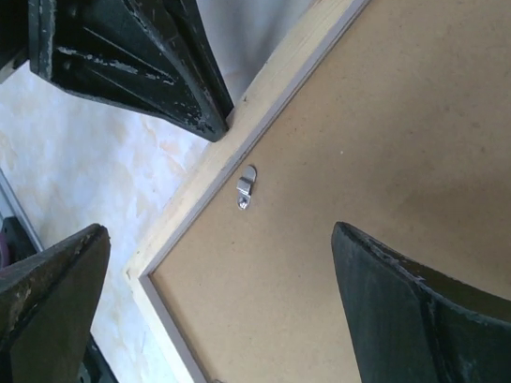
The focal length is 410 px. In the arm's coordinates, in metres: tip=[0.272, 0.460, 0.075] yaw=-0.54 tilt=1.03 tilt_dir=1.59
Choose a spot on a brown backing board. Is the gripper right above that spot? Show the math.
Brown backing board: pixel (444, 140)
Where the gripper would land: (294, 216)
Offset right in the image ≈ 0.063 m
Offset up in the image ≈ 0.033 m
Image right, in the arm's axes = (cos(yaw), sin(yaw)) = (cos(-0.54), sin(-0.54)) = (0.858, -0.514)
Image up, in the arm's axes = (-sin(yaw), cos(yaw)) = (0.514, 0.858)
Move = offset right × image right + offset up × image up = 0.063 × (0.858, -0.514) + 0.033 × (0.514, 0.858) = (0.071, -0.004) m
New position = tip + move = (0.272, 0.460) + (0.071, -0.004) = (0.343, 0.456) m
Distance to move = √(0.071² + (-0.004)²) = 0.071 m
Lined up (within 0.02 m)? 0.071 ≥ 0.02, so no
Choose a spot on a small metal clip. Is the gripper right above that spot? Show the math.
Small metal clip: pixel (248, 177)
Where the gripper would land: (294, 216)
Offset right in the image ≈ -0.023 m
Offset up in the image ≈ 0.018 m
Image right, in the arm's axes = (cos(yaw), sin(yaw)) = (cos(-0.54), sin(-0.54)) = (0.858, -0.514)
Image up, in the arm's axes = (-sin(yaw), cos(yaw)) = (0.514, 0.858)
Move = offset right × image right + offset up × image up = -0.023 × (0.858, -0.514) + 0.018 × (0.514, 0.858) = (-0.010, 0.027) m
New position = tip + move = (0.272, 0.460) + (-0.010, 0.027) = (0.262, 0.487) m
Distance to move = √((-0.010)² + 0.027²) = 0.029 m
Lined up (within 0.02 m)? 0.029 ≥ 0.02, so no
